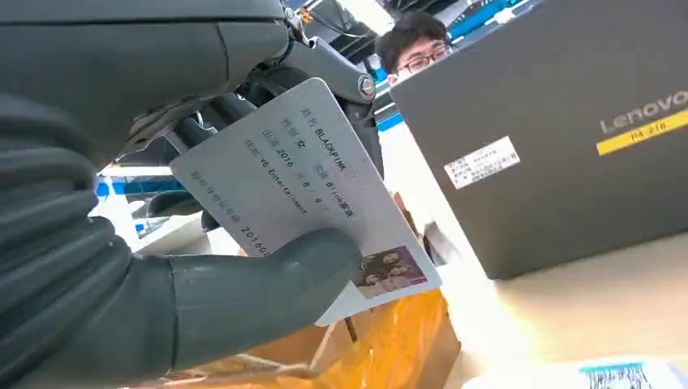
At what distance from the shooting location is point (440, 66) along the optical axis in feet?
1.109

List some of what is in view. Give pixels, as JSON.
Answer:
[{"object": "sensor", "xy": [599, 374]}, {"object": "white ID card", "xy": [311, 186]}]

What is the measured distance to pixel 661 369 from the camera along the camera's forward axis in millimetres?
136
